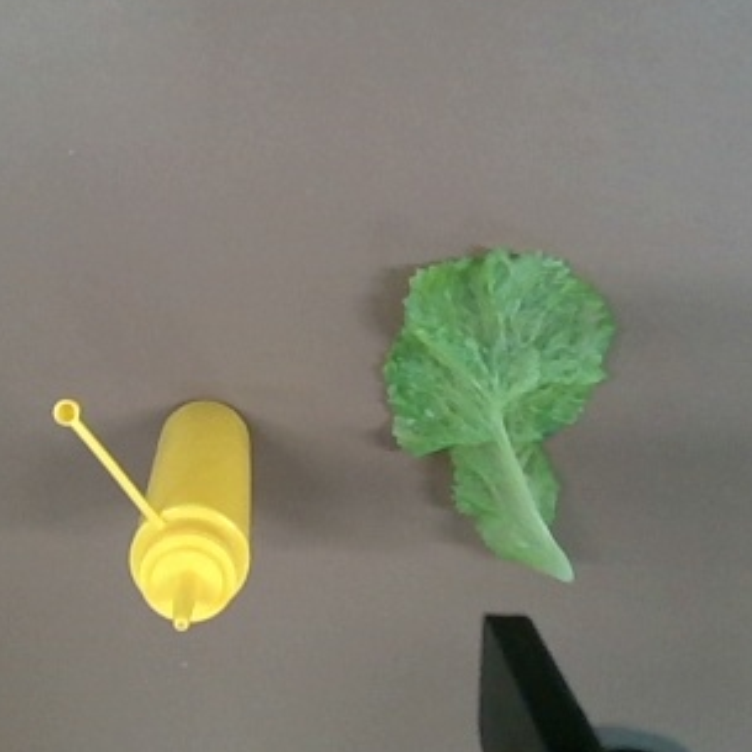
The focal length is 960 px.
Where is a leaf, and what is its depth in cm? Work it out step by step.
Pixel: (494, 385)
Edge pixels: (470, 520), (515, 255)
Size in the image = √((515 − 470)² + (520 − 255)²) = 269 px
Physical size ≈ 14.0 cm
Depth = focal length × physical size ÷ size in the image = 960 × 14.0 ÷ 269 = 50.0 cm
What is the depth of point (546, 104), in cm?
47.5
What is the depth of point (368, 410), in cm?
51.0
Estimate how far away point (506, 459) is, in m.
0.483
